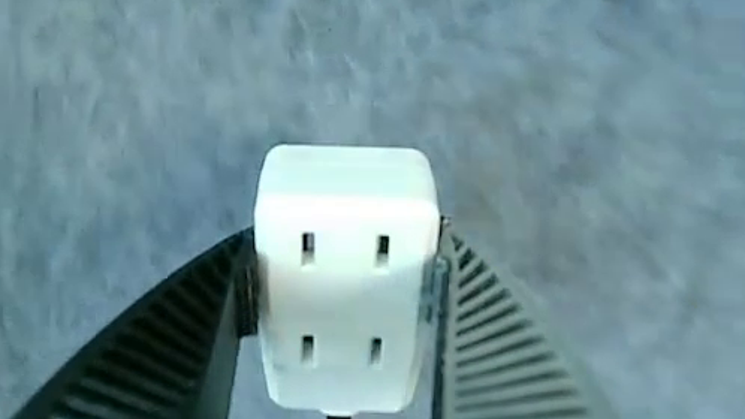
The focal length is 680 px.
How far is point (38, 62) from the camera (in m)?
0.161
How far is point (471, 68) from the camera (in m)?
0.154
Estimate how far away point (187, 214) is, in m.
0.175
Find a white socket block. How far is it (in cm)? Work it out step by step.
Position in the image: (346, 214)
Edges: (259, 280), (424, 280)
Apparent span = 424 − 259 = 165 px
Physical span ≈ 2.9 cm
Distance = focal length × physical span ÷ apparent span = 680 × 2.9 ÷ 165 = 12.0 cm
